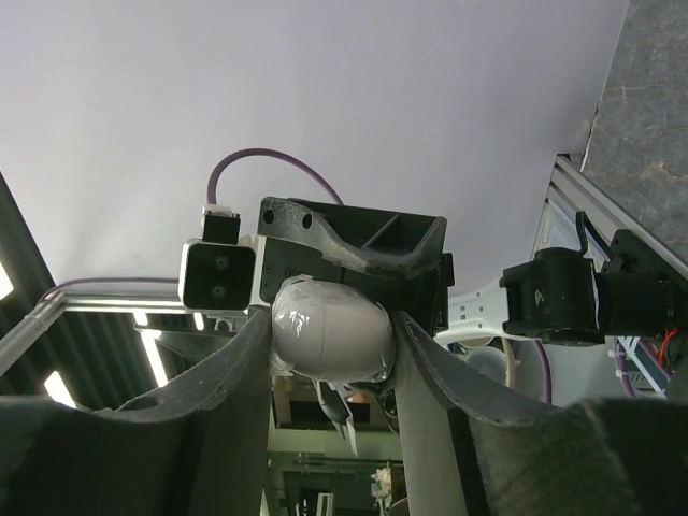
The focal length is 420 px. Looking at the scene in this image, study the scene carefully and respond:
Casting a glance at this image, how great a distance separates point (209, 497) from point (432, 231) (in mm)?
141

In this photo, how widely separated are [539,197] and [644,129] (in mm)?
251

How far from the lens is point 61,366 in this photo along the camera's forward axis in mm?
2436

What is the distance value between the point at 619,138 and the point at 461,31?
0.807 feet

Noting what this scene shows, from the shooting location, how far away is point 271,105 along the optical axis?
62.7 centimetres

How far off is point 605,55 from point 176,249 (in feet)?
2.451

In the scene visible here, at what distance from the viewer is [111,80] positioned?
0.614m

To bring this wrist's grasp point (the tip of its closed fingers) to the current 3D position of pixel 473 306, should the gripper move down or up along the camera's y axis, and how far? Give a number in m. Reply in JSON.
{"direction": "down", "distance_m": 0.033}

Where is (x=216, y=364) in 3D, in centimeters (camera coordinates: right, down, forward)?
(-2.8, 2.4, 9.3)

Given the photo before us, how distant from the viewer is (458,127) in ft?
2.086

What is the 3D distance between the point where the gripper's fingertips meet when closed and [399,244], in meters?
0.062

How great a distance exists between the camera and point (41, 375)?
2295 mm

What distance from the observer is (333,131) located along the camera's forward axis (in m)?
0.646

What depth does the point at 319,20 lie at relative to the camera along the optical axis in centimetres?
56.4

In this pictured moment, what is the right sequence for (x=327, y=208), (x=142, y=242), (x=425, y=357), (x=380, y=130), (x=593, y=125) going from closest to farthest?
(x=425, y=357) → (x=327, y=208) → (x=593, y=125) → (x=380, y=130) → (x=142, y=242)

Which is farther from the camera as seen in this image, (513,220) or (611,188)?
(513,220)

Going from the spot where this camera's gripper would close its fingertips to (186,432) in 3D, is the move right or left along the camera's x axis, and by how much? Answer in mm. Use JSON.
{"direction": "left", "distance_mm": 19}

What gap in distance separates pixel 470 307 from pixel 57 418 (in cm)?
47.1

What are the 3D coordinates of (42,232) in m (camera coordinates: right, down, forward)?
(-0.555, -0.049, 0.770)

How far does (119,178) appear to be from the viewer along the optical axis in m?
0.703

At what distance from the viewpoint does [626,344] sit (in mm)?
468

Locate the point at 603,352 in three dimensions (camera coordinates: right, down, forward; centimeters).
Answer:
(32.1, 11.4, 51.1)

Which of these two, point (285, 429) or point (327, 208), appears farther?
point (285, 429)

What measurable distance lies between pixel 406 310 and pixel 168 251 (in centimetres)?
67.6

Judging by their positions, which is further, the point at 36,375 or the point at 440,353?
the point at 36,375

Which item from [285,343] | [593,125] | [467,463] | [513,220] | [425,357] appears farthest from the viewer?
[513,220]

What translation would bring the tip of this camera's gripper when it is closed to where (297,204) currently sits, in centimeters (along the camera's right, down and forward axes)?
(-2.1, -4.8, 6.2)
